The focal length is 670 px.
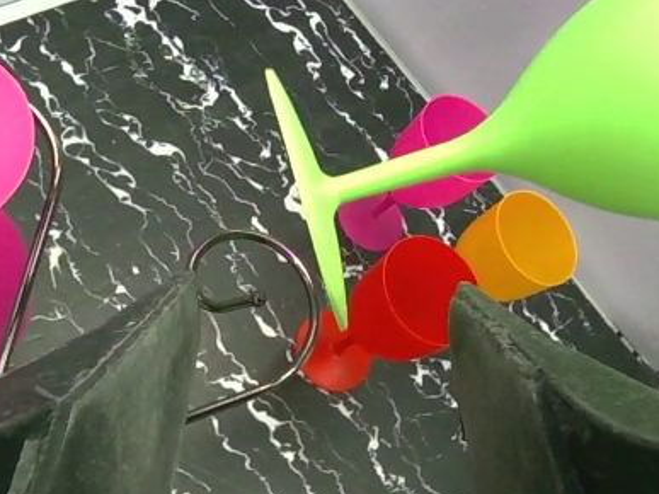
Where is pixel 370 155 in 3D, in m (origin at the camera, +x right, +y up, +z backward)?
(0.044, 0.099, -0.719)

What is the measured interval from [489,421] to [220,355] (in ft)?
1.58

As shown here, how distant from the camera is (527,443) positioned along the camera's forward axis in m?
0.09

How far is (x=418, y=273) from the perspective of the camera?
0.53 m

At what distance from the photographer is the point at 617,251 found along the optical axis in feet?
2.56

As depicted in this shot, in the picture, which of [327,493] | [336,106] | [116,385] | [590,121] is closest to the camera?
[116,385]

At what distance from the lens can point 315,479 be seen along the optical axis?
0.56 meters

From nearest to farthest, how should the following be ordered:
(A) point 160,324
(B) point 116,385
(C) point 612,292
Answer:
(B) point 116,385 → (A) point 160,324 → (C) point 612,292

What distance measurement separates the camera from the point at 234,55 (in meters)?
0.69

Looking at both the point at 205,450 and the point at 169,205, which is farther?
the point at 169,205

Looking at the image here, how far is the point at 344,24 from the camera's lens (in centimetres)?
77.8

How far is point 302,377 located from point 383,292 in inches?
6.54

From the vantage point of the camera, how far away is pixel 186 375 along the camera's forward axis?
13.4cm

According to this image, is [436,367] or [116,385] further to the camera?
[436,367]

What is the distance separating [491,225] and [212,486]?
30.0 centimetres

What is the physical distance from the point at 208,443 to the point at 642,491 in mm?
515

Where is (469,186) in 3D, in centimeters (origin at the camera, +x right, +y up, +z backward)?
(11.5, 5.0, -55.0)

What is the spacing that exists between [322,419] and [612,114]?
0.46 metres

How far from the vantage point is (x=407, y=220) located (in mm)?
710

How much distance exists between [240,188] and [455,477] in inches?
13.12

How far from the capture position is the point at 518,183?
806 millimetres

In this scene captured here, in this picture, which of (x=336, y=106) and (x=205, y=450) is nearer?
(x=205, y=450)

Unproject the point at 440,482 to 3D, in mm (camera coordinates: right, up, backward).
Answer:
(100, -212, -613)
